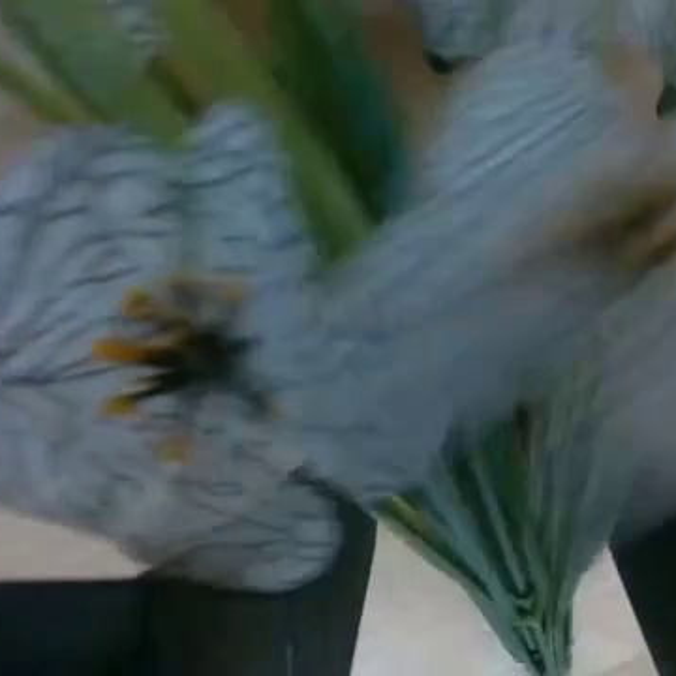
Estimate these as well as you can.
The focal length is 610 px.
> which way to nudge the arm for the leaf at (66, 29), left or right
Easy: left.
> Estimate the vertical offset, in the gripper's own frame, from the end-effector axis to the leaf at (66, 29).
A correction of 0.065 m up.
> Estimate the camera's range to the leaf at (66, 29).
Its depth is about 0.071 m.
